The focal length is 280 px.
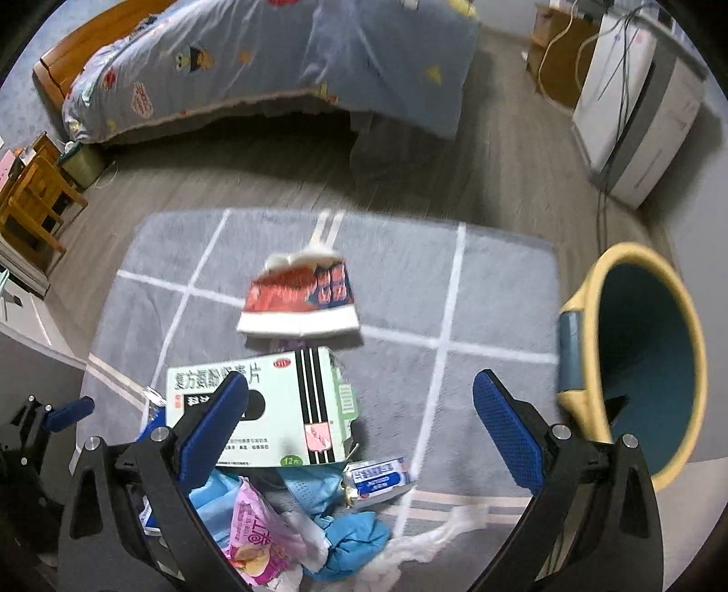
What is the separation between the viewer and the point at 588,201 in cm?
55.3

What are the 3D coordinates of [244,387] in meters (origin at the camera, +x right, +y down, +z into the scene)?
(-0.047, 0.036, 0.103)

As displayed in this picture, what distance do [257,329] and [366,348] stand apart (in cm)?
8.7

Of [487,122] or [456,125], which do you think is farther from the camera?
[487,122]

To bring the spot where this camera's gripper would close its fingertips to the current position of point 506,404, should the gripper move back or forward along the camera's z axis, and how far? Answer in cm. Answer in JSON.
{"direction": "back", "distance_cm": 4.8}

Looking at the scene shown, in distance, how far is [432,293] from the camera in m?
0.226

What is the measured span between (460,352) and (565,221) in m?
0.579

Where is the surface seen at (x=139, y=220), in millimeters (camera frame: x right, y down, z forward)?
(-695, -245, 649)

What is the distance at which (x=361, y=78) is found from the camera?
364 millimetres

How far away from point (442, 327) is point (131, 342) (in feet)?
1.049

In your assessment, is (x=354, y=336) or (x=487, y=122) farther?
(x=487, y=122)

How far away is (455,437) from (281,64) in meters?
0.643

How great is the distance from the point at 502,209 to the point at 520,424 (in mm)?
597

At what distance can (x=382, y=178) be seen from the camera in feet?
1.977

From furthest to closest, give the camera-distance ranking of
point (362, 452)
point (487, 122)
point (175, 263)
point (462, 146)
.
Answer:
1. point (487, 122)
2. point (462, 146)
3. point (175, 263)
4. point (362, 452)

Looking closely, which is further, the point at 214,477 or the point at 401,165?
the point at 401,165

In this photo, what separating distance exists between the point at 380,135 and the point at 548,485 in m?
0.605

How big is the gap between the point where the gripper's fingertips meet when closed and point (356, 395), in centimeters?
7.9

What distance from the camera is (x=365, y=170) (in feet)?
1.966

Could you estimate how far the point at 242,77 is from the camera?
432 millimetres

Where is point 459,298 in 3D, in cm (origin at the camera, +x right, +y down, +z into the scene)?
(8.1, 0.0, 22.1)

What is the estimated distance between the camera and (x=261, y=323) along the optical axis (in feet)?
0.700

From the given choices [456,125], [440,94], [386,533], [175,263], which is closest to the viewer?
[386,533]

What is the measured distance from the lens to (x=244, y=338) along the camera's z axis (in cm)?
22.6

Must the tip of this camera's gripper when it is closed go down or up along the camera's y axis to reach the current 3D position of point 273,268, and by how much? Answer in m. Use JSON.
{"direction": "up", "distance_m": 0.060}

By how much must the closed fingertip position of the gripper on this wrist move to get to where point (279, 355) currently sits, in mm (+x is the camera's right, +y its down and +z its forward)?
(-52, -1, 38)

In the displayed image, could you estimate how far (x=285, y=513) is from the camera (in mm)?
151
